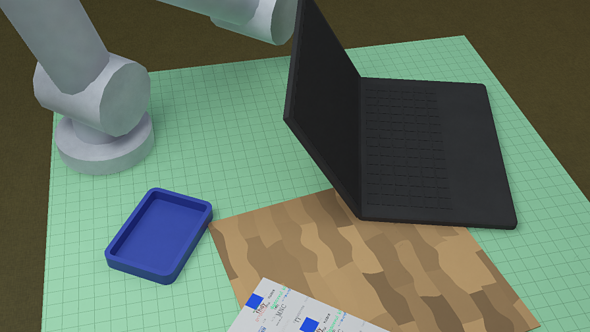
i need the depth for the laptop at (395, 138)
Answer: 95.4 centimeters.
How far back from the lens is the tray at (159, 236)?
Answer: 82.9 centimeters.
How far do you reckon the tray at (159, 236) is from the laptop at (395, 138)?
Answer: 36.6 centimeters.
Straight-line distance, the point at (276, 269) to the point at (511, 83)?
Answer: 160.8 centimeters.
